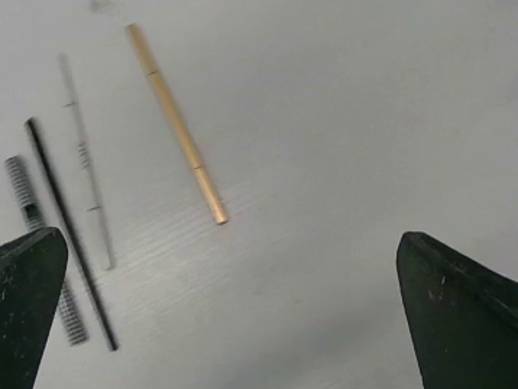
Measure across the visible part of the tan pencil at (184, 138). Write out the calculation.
Real size ≈ 15.4 cm
Edges: (130, 25), (225, 224)
Apparent size = √((225 − 130)² + (224 − 25)²) = 221 px
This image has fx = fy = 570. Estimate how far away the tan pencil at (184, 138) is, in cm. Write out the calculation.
Depth = focal length × real size / apparent size = 570 × 15.4 / 221 = 39.7 cm
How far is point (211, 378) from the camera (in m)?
0.35
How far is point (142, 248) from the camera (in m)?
0.36
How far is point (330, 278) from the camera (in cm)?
36.0
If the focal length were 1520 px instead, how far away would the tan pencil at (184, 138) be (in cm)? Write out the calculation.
Depth = focal length × real size / apparent size = 1520 × 15.4 / 221 = 105.9 cm
